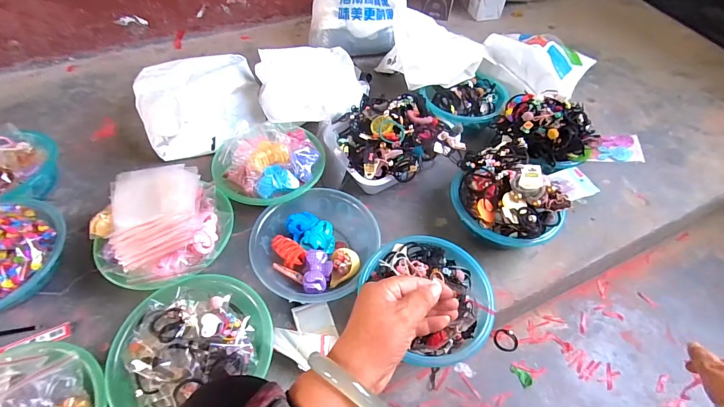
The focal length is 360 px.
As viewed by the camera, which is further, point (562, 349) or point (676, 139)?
point (676, 139)

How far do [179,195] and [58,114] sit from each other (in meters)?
0.608

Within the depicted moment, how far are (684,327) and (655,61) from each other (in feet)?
2.973

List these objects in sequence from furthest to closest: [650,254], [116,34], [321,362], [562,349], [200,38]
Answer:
[200,38] > [116,34] > [650,254] > [562,349] > [321,362]

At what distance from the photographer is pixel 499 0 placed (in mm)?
1317

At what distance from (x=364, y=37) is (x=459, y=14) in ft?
1.533

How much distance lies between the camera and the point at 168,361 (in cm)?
53.7

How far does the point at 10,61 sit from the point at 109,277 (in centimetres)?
88.8

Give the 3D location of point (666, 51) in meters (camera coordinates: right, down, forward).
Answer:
(1.083, -0.540, 1.281)

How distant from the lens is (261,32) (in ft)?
4.110

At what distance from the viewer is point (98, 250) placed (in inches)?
24.98

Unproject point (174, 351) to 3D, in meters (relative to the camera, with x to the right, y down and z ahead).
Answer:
(-0.288, 0.228, 0.551)

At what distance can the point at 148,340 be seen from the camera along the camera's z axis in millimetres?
554

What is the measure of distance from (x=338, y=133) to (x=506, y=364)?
0.643m

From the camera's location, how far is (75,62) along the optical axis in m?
1.069

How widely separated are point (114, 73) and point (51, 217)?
22.02 inches

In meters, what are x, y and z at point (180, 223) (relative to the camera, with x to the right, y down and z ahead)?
(-0.298, 0.032, 0.587)

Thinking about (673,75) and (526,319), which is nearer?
(526,319)

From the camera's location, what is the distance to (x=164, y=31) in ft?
3.812

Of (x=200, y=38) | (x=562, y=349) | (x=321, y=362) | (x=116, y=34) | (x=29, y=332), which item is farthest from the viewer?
(x=200, y=38)

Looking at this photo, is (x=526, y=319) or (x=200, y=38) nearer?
(x=526, y=319)

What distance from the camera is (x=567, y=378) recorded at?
777 millimetres

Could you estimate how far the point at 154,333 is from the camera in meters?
0.550
